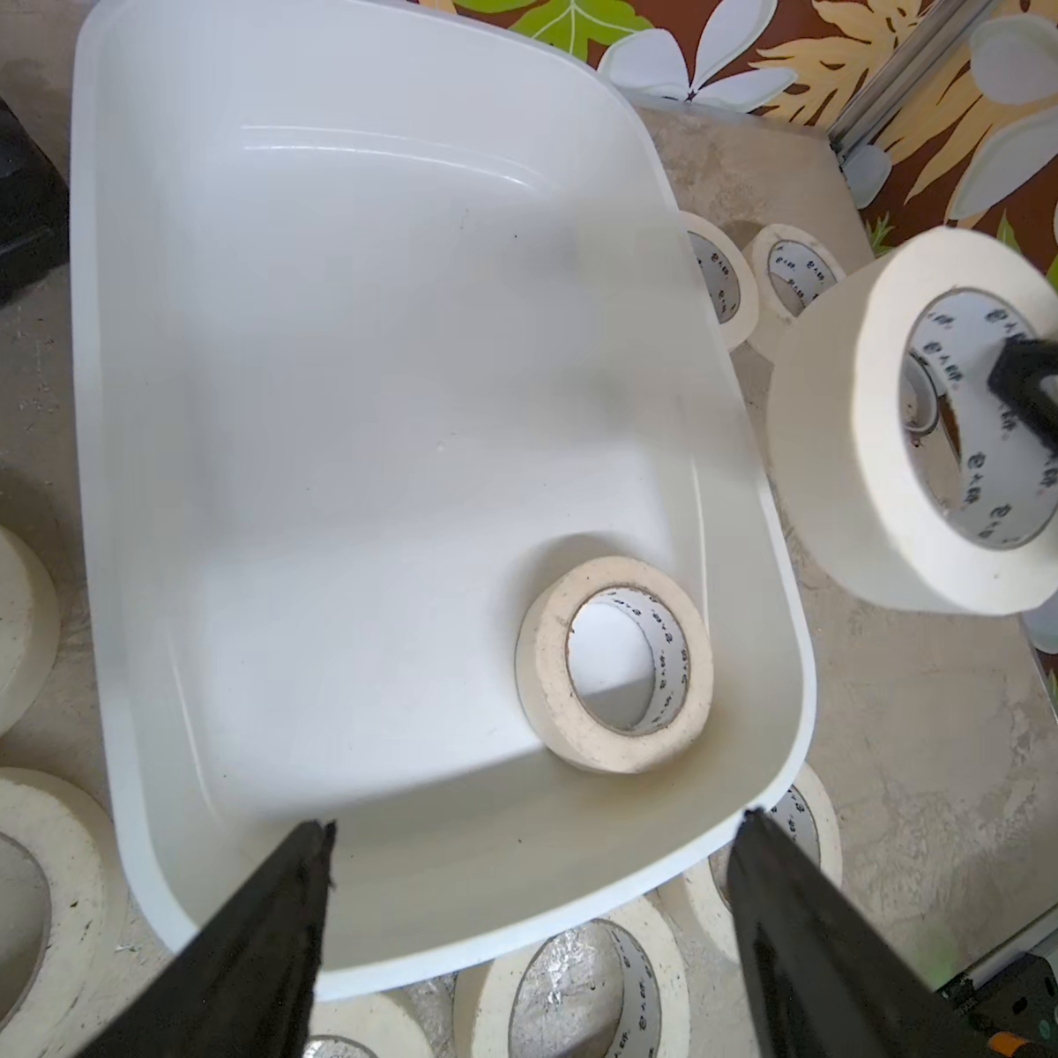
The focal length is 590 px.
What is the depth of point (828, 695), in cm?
43.9
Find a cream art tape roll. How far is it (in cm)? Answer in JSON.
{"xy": [982, 548], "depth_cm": 18.7}
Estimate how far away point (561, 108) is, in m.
0.417
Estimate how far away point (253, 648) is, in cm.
30.6
